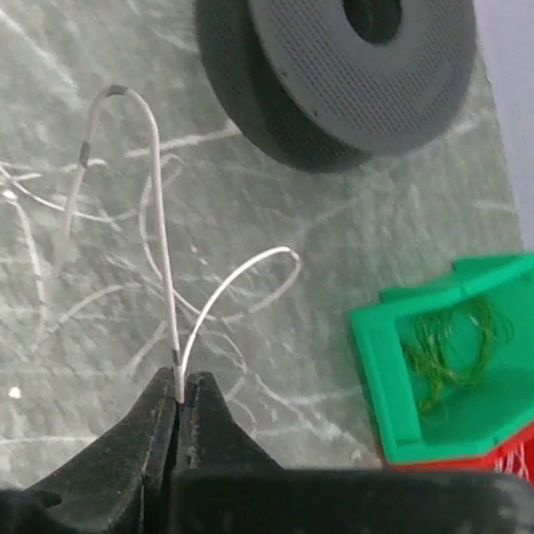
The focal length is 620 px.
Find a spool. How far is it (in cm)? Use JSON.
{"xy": [336, 40], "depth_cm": 39.0}
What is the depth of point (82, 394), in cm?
37.7
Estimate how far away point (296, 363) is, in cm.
45.7
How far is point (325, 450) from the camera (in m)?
0.470
